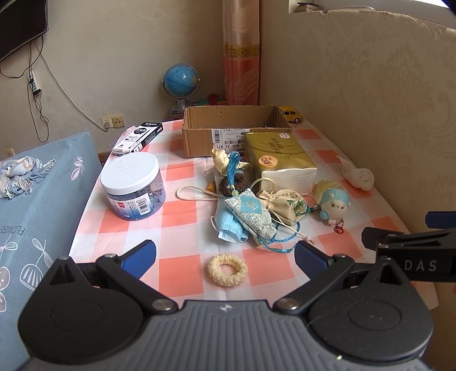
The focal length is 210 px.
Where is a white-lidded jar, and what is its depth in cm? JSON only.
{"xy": [132, 182], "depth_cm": 28.4}
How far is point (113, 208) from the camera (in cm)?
31.5
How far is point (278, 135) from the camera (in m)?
0.392
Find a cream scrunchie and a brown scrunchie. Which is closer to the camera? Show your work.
Cream scrunchie: at (224, 280), depth ≈ 23.0 cm
Brown scrunchie: at (239, 177), depth ≈ 33.7 cm
Depths: 23.0 < 33.7
Closer: cream scrunchie
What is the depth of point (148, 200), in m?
0.311
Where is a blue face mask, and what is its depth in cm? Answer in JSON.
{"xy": [231, 231], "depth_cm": 26.0}
